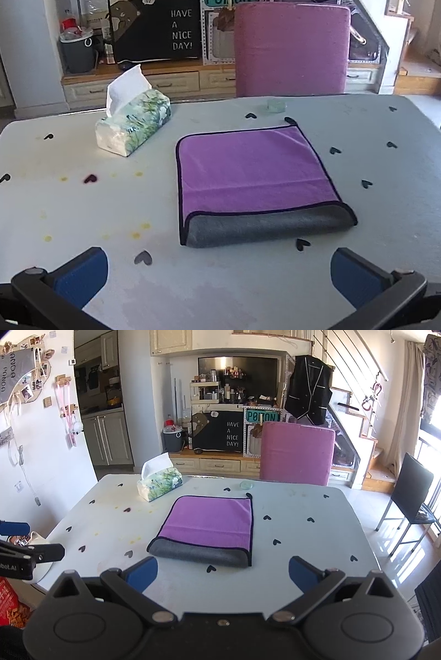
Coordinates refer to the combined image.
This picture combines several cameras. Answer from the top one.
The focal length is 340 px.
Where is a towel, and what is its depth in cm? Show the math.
Position in the image: (257, 178)
Endpoints: (178, 194), (328, 174)
Size in pixels = √((328 − 178)² + (194 − 174)²) = 151 px
Actual size ≈ 29.3 cm
Depth = focal length × actual size ÷ size in pixels = 340 × 29.3 ÷ 151 = 66.0 cm
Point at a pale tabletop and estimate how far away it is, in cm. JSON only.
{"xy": [423, 202], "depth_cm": 58.7}
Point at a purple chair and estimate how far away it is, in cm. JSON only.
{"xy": [292, 50], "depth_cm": 195.2}
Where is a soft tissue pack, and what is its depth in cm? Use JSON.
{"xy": [134, 123], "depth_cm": 68.5}
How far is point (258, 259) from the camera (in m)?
0.509
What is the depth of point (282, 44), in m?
1.924
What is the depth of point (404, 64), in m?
2.485
